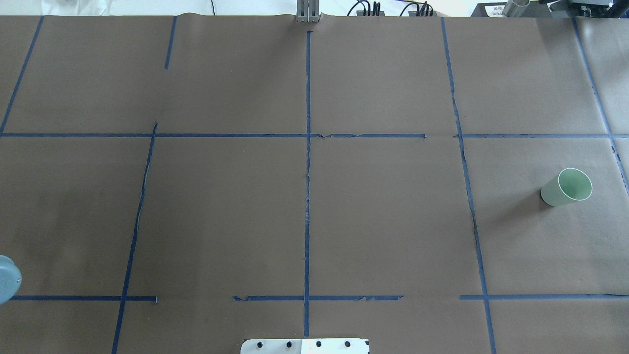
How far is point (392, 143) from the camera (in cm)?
89.2
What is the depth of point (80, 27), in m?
1.020
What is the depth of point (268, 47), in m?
0.990
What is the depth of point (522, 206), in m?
0.829
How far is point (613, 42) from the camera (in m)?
1.017
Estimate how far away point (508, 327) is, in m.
0.738
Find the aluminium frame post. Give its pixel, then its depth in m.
(307, 11), 0.994 m
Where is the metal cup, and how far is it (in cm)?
(514, 8), 107.5 cm
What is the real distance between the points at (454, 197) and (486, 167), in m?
0.118
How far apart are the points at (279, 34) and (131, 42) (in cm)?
43.1
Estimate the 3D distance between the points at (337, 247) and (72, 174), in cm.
68.4
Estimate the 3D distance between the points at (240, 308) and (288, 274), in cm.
12.6
